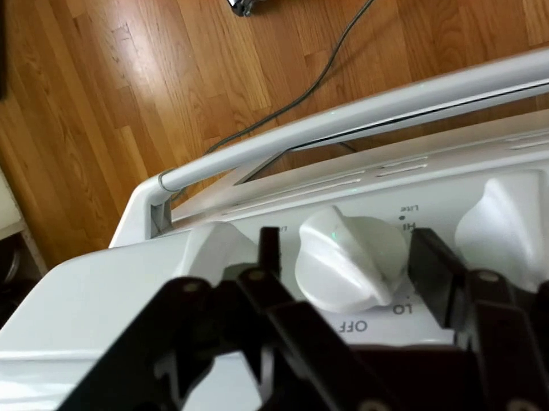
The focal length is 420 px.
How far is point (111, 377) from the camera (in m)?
0.085
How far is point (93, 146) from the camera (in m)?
1.397
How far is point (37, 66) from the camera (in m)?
1.365
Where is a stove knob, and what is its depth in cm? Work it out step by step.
Pixel: (353, 253)
Edge pixels: (299, 253), (402, 272)
Span in pixels = √((402 - 299)² + (272 - 253)²) = 105 px
Physical span ≈ 4.6 cm
Distance = focal length × physical span / span in pixels = 420 × 4.6 / 105 = 18.4 cm
